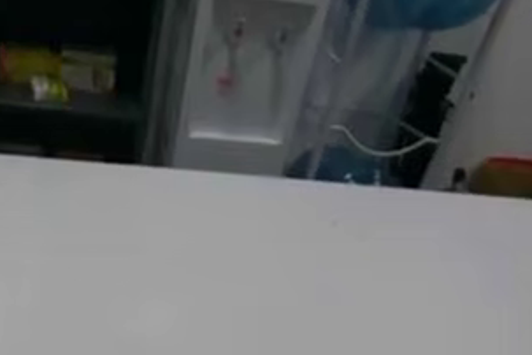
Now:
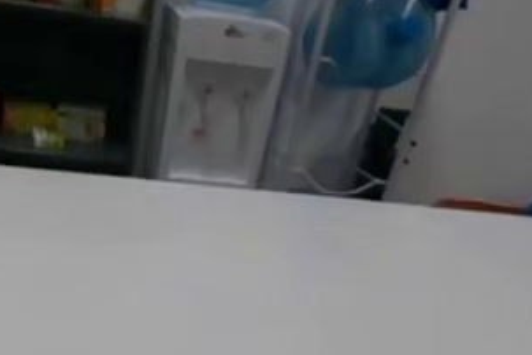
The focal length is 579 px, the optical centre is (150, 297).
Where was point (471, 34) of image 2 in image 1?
out of view
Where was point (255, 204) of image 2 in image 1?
[359, 210]
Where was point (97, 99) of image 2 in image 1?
[105, 42]
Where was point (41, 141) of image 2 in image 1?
[41, 93]
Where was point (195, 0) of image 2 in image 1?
out of view
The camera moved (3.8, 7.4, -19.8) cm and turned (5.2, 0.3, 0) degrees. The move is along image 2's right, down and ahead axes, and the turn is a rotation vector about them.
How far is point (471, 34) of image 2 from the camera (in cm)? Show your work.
In image 1: out of view, so can't triangulate
Estimated depth ≈ 188.2 cm
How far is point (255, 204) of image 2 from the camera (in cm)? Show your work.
In image 1: (359, 210)
Lens distortion: small
With the camera's turn undone = (359, 210) rotated by (-5.2, -0.3, 0) degrees = (354, 263)
Shift in x = 354 - 255 = 99 px
Pixels from centre = 354 - 150 = 204 px
Depth = (focal length * move right - pixels from centre * move ahead) / shift = (579 * 3.8 - 204 * (-19.8)) / 99 = (2200.2 - (-4039.2)) / 99 = 6239.4 / 99 = 63.0 cm
